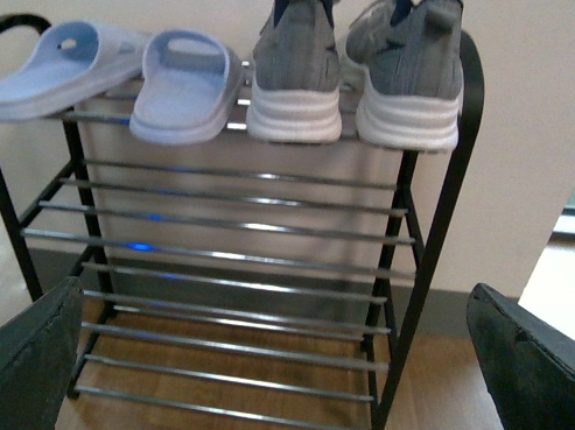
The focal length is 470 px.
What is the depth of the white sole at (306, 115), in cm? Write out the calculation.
Real size ≈ 7.8 cm
Endpoints: (248, 108), (341, 120)
Size in the image = √((341 − 248)² + (120 − 108)²) = 94 px
Depth = focal length × real size ÷ size in the image = 470 × 7.8 ÷ 94 = 39.0 cm
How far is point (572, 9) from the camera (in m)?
0.481
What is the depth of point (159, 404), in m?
0.742
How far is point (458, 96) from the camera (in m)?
0.340
